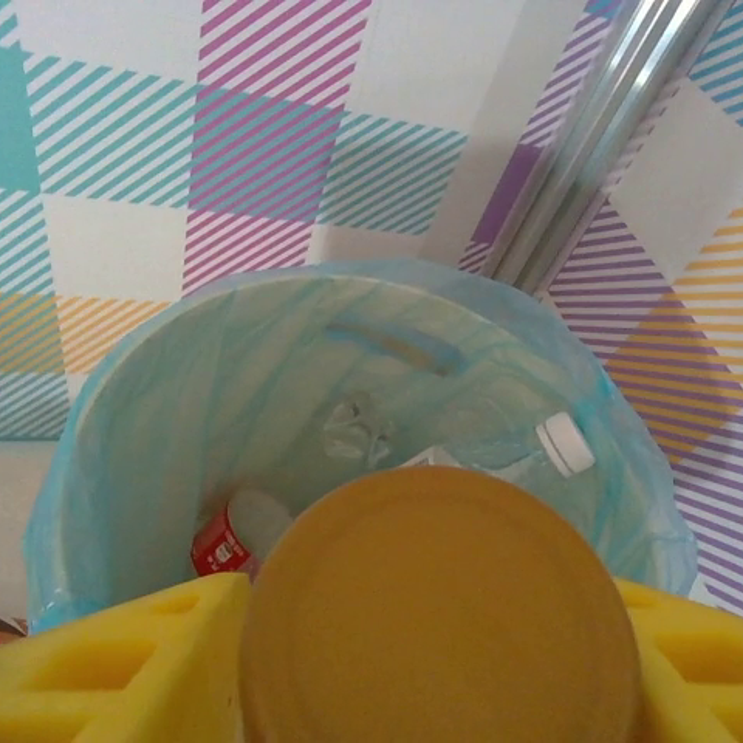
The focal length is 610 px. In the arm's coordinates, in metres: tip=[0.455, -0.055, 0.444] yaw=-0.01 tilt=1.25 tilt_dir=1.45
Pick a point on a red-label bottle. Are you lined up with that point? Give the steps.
Red-label bottle: at (225, 539)
Spot straight below the gripper: (400, 603)
Error right in the picture: about -0.023 m
Error up in the picture: about 0.116 m
Picture right, in the arm's axes = (cos(yaw), sin(yaw)) = (cos(-0.01), sin(-0.01)) = (1.000, -0.010)
Picture up, in the arm's axes = (-sin(yaw), cos(yaw)) = (0.010, 1.000)
Move = error right * picture right + error up * picture up = -0.023 * (1.000, -0.010) + 0.116 * (0.010, 1.000) = (-0.022, 0.116) m
Target = tip + move = (0.455, -0.055) + (-0.022, 0.116) = (0.433, 0.061) m
Distance to move = sqrt((-0.022)^2 + 0.116^2) = 0.118 m
Lined up (within 0.02 m)? 0.118 >= 0.02, so no
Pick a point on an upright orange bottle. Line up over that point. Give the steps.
Upright orange bottle: at (437, 621)
Spot straight below the gripper: (400, 603)
Error right in the picture: about -0.005 m (measured in the arm's xy plane; from this camera angle, the point appears right of the landing spot)
Error up in the picture: about -0.013 m
Picture right, in the arm's axes = (cos(yaw), sin(yaw)) = (cos(-0.01), sin(-0.01)) = (1.000, -0.010)
Picture up, in the arm's axes = (-sin(yaw), cos(yaw)) = (0.010, 1.000)
Move = error right * picture right + error up * picture up = -0.005 * (1.000, -0.010) + (-0.013) * (0.010, 1.000) = (-0.005, -0.013) m
Target = tip + move = (0.455, -0.055) + (-0.005, -0.013) = (0.450, -0.068) m
Distance to move = sqrt((-0.005)^2 + (-0.013)^2) = 0.014 m
Lined up before the move (within 0.02 m)? 0.014 < 0.02, so yes
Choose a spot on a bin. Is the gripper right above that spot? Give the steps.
Bin: at (136, 449)
Spot straight below the gripper: (400, 603)
Error right in the picture: about -0.069 m
Error up in the picture: about 0.121 m
Picture right, in the arm's axes = (cos(yaw), sin(yaw)) = (cos(-0.01), sin(-0.01)) = (1.000, -0.010)
Picture up, in the arm's axes = (-sin(yaw), cos(yaw)) = (0.010, 1.000)
Move = error right * picture right + error up * picture up = -0.069 * (1.000, -0.010) + 0.121 * (0.010, 1.000) = (-0.068, 0.122) m
Target = tip + move = (0.455, -0.055) + (-0.068, 0.122) = (0.387, 0.067) m
Distance to move = sqrt((-0.068)^2 + 0.122^2) = 0.140 m
Lined up (within 0.02 m)? 0.140 >= 0.02, so no
